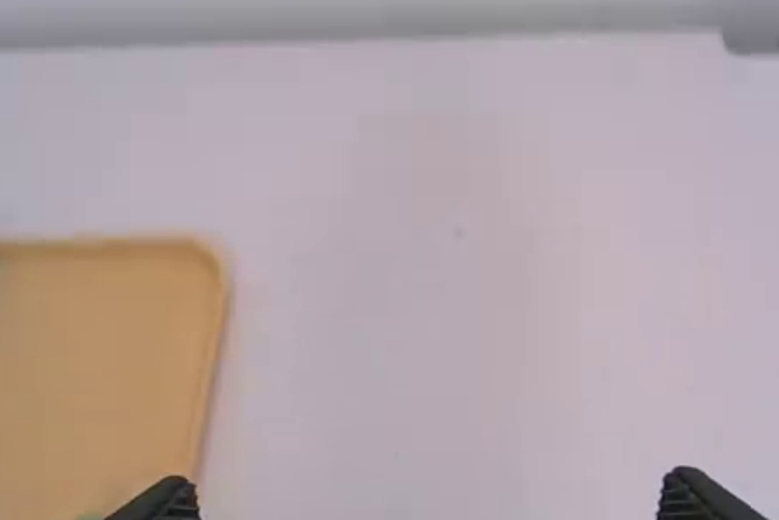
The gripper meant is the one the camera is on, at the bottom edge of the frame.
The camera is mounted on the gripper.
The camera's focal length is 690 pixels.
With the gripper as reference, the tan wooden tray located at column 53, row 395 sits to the left.
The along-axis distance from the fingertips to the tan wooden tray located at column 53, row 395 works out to 183 mm.
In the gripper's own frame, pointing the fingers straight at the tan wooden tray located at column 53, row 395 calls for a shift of 171 mm left and 120 mm down.
